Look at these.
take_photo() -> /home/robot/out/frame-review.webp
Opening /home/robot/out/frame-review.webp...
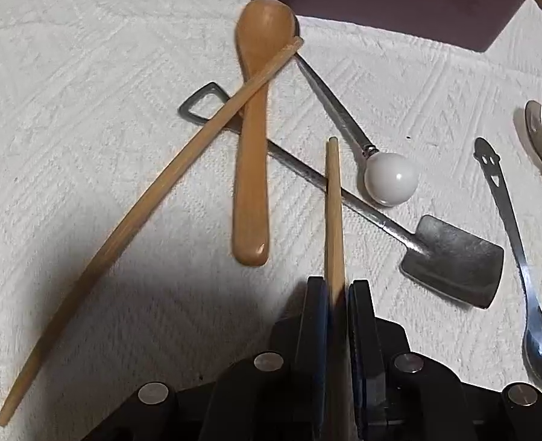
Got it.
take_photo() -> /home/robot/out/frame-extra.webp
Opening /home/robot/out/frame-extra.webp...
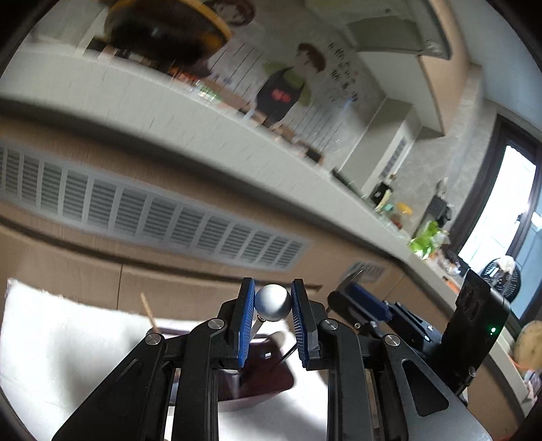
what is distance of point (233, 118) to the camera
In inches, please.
Around 6.9 inches.
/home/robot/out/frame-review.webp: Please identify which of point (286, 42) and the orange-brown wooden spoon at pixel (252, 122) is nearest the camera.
The orange-brown wooden spoon at pixel (252, 122).
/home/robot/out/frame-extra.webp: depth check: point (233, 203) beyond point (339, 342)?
Yes.
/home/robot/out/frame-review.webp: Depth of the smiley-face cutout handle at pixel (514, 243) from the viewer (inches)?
Around 5.9 inches.
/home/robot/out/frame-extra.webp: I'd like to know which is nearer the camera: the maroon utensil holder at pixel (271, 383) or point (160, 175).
Point (160, 175).
